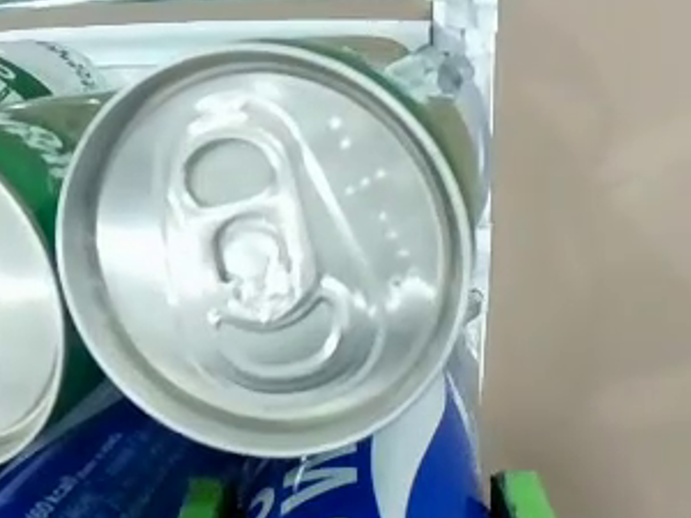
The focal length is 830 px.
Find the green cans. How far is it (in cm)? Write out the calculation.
Position in the image: (263, 252)
Endpoints: (174, 65), (360, 438)
Span in the image = sqrt((360 - 174)^2 + (438 - 65)^2) = 417 px
Real span ≈ 5.1 cm
Depth = focal length * real span / span in the image = 830 * 5.1 / 417 = 10.2 cm
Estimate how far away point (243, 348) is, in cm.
10.2
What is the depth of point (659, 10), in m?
0.22
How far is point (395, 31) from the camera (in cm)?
22.1
